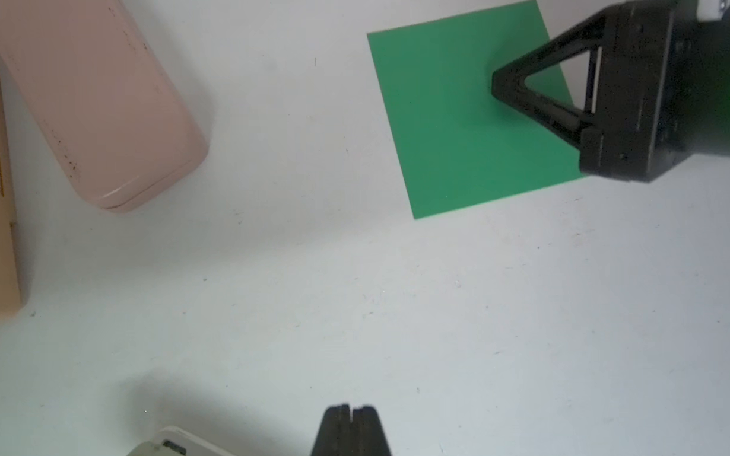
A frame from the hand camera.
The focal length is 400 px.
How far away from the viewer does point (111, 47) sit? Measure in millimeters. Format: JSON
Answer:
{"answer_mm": 215}
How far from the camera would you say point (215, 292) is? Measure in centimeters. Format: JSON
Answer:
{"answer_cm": 22.7}
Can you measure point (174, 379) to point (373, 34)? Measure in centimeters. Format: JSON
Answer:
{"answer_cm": 22.6}
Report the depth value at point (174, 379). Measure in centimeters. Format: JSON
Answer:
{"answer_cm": 21.9}
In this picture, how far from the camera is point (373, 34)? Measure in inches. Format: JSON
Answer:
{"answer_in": 10.0}
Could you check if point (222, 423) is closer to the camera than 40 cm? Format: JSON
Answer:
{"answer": true}
